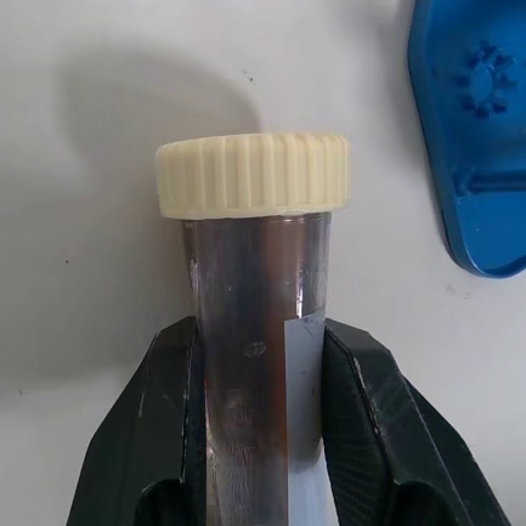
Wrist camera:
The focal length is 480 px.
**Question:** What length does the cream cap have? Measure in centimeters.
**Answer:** It comes to about 3.3 centimetres.

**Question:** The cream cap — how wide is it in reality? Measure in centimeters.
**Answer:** About 1.2 centimetres, judging by the image.

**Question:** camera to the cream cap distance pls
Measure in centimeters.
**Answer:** 7.3 centimetres.

